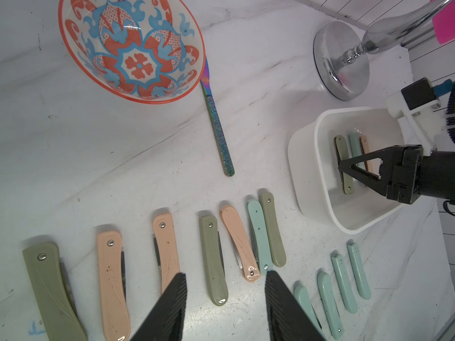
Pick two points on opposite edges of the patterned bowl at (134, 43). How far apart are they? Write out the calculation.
Physical span ≈ 12.0 cm
Edges: (69, 51), (204, 51)
Apparent span = 204 − 69 = 135 px
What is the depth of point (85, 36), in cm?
17.2
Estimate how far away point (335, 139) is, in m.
0.366
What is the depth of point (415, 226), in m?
0.475
